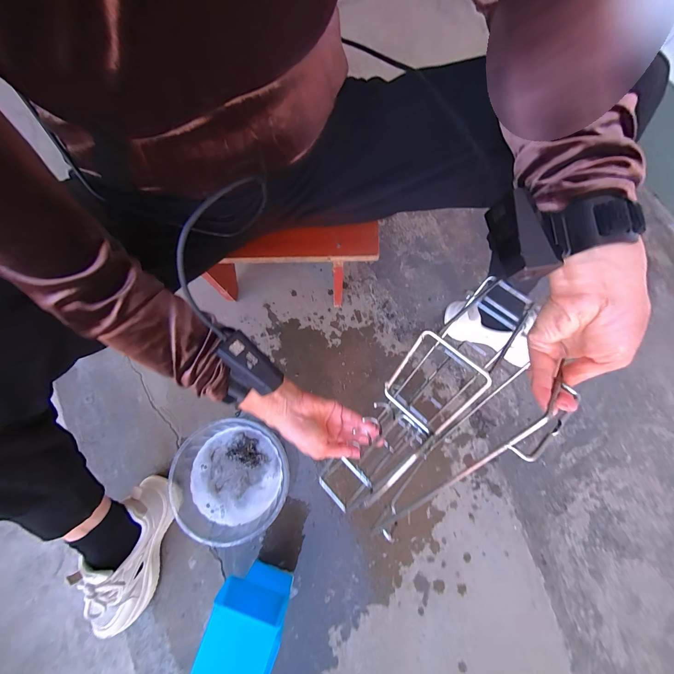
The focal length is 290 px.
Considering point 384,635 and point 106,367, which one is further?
point 106,367

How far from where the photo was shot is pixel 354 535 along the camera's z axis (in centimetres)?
56.2

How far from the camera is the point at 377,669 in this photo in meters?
0.516

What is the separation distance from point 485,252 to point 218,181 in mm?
611

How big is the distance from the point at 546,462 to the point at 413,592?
36.4 cm

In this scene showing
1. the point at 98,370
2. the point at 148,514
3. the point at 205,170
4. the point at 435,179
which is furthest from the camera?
the point at 98,370

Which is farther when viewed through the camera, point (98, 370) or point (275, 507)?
point (98, 370)

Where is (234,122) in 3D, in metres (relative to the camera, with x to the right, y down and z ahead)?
(-0.094, -0.195, 0.263)

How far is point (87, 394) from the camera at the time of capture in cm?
64.1

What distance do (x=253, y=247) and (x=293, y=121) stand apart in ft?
0.602

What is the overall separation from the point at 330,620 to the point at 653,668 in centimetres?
58.7

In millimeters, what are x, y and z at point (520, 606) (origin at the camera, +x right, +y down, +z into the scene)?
(344, 504, 540)

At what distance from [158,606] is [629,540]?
2.992 feet

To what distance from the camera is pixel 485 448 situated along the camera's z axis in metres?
0.595

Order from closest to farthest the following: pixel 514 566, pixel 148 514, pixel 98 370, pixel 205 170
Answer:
pixel 205 170, pixel 148 514, pixel 514 566, pixel 98 370

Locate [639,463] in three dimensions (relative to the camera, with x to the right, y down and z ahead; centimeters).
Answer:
(61.4, 25.7, 58.7)

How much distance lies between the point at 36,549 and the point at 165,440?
15.84 inches

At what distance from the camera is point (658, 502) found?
0.573 metres

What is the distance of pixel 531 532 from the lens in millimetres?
563

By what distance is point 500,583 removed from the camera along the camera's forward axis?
1.794 ft

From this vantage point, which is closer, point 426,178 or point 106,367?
point 426,178

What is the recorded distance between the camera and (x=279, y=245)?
0.444 metres

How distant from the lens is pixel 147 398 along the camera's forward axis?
0.630 metres
